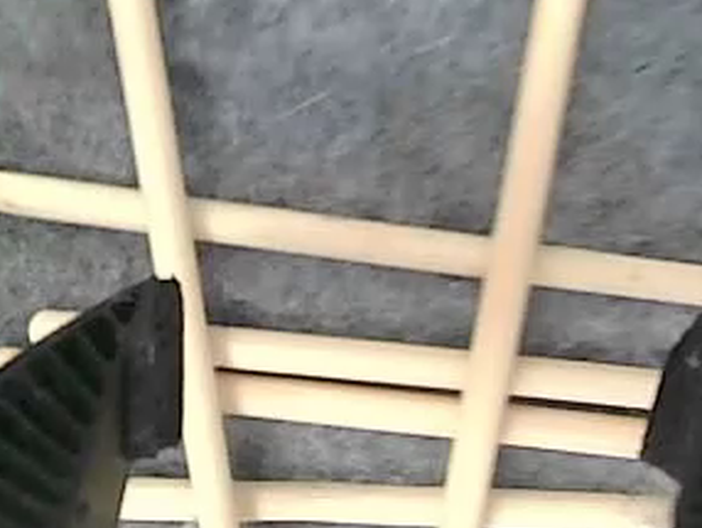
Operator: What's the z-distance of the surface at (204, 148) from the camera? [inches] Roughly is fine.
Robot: ~6 inches
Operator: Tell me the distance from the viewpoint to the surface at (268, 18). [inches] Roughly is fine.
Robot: ~6 inches
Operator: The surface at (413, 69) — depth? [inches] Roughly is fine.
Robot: ~6 inches
